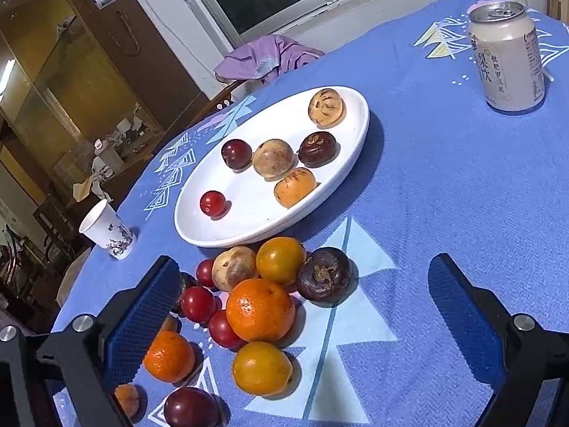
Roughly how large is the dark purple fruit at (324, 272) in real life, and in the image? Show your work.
Actual span ≈ 4.0 cm
Opposite edges: (311, 300), (337, 248)
Span in the image = √((337 - 311)² + (300 - 248)²) = 58 px
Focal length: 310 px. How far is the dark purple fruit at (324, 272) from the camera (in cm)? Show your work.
Depth = focal length × actual span / span in the image = 310 × 4.0 / 58 = 21.4 cm
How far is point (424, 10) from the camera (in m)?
0.525
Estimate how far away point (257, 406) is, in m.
0.162
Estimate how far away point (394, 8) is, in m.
1.216
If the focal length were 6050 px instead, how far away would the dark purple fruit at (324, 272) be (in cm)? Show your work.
Depth = focal length × actual span / span in the image = 6050 × 4.0 / 58 = 417.2 cm
